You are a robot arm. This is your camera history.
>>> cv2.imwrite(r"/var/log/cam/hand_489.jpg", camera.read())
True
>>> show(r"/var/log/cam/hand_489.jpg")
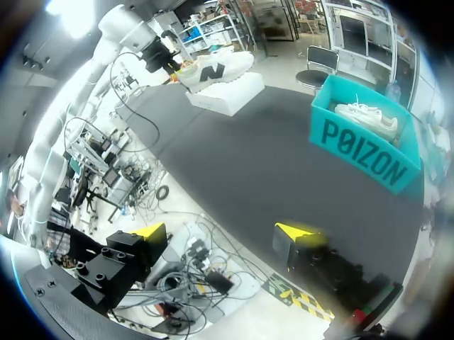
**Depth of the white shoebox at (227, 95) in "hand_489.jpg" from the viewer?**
~61.1 cm

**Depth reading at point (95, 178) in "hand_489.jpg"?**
~286.8 cm

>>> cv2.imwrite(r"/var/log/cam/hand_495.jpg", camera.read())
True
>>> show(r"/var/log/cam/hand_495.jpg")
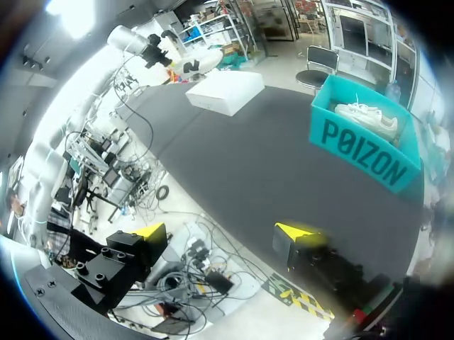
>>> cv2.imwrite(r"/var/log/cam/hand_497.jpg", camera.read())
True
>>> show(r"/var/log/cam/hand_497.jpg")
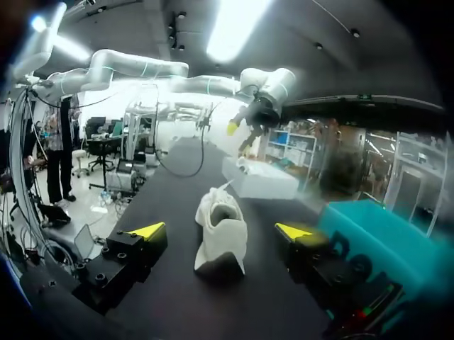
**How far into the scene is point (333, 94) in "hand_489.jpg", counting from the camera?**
~44.9 cm

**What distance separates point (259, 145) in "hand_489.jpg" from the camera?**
~53.1 cm

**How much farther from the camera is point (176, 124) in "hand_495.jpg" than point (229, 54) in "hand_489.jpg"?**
43.7 cm

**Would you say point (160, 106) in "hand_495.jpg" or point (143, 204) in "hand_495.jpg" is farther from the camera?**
point (143, 204) in "hand_495.jpg"

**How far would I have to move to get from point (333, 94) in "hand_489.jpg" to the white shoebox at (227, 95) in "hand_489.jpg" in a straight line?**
~48.9 cm

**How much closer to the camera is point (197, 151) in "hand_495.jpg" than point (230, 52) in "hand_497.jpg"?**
194.5 cm

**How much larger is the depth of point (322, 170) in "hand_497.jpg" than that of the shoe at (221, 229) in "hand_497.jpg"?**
~281.3 cm

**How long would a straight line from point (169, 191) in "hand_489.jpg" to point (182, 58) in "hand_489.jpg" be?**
~453.6 cm

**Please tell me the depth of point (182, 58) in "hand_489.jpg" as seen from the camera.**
~377.8 cm

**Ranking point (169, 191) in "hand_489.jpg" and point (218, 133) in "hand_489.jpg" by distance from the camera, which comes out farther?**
point (169, 191) in "hand_489.jpg"

